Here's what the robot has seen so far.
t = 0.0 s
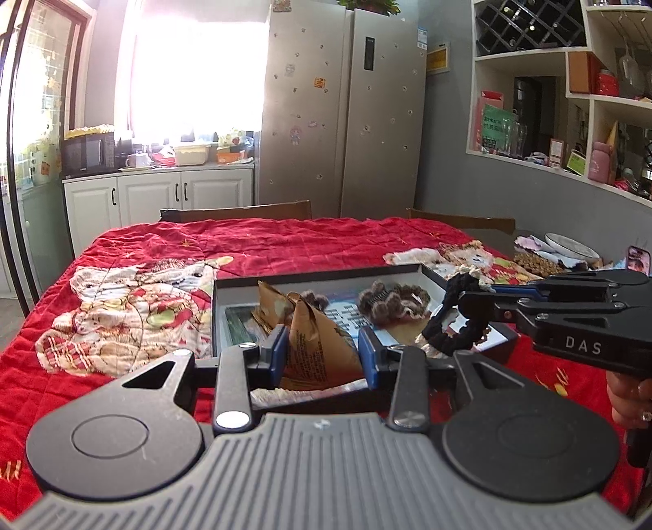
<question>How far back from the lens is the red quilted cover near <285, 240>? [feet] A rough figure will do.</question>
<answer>2 feet.</answer>
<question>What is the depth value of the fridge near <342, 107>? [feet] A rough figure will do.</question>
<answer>5 feet.</answer>
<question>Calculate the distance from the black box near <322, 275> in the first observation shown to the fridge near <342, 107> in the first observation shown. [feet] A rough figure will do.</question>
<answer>4 feet.</answer>
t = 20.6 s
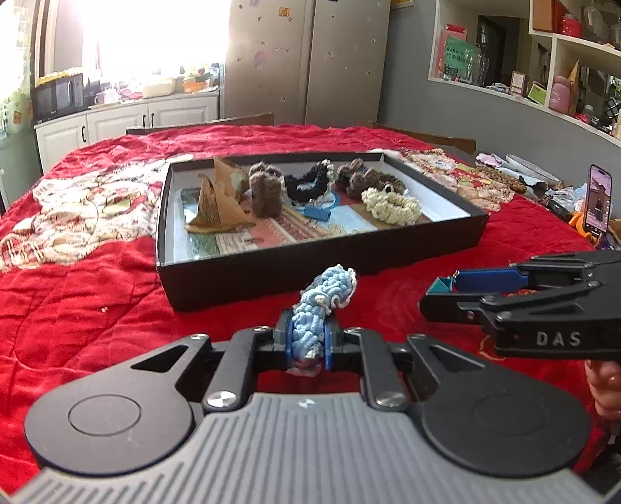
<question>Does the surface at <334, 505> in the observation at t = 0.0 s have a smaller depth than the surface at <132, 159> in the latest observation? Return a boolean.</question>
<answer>True</answer>
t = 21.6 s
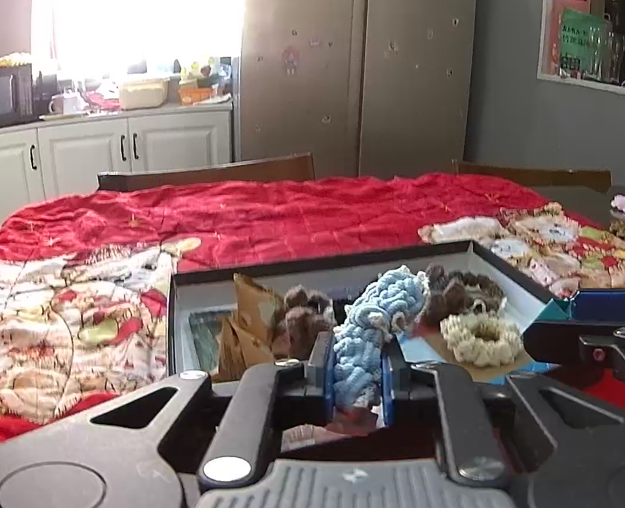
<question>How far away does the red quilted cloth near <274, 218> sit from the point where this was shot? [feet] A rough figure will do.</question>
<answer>2 feet.</answer>
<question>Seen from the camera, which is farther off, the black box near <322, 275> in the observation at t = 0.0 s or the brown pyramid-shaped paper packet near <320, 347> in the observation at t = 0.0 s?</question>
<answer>The black box.</answer>
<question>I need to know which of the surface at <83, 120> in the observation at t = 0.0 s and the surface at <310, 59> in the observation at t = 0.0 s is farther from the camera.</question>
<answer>The surface at <83, 120> in the observation at t = 0.0 s.</answer>
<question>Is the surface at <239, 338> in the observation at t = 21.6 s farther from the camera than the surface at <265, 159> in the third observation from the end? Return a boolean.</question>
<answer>False</answer>
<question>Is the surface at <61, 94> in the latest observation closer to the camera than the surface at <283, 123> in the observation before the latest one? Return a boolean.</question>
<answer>False</answer>
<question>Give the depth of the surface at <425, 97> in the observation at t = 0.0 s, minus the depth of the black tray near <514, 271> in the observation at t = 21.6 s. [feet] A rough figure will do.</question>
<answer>4 feet.</answer>
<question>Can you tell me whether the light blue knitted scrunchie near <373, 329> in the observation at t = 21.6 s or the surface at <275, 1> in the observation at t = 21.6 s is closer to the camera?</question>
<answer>The light blue knitted scrunchie near <373, 329> in the observation at t = 21.6 s.</answer>
